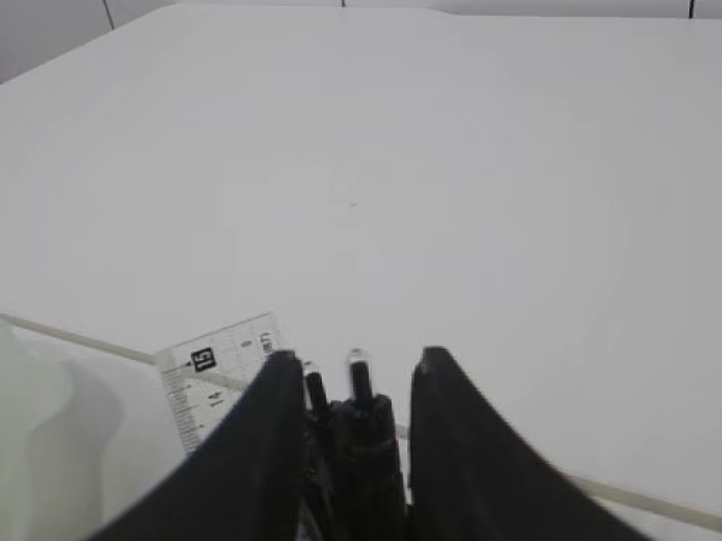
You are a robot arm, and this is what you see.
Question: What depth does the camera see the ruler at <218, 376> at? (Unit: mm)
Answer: 174

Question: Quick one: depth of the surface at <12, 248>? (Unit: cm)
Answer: 49.9

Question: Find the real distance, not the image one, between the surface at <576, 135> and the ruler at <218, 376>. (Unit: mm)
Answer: 427

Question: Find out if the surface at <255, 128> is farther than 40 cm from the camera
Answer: Yes

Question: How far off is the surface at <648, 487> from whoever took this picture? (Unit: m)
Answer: 0.285

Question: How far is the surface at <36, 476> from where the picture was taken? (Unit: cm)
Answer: 28.2

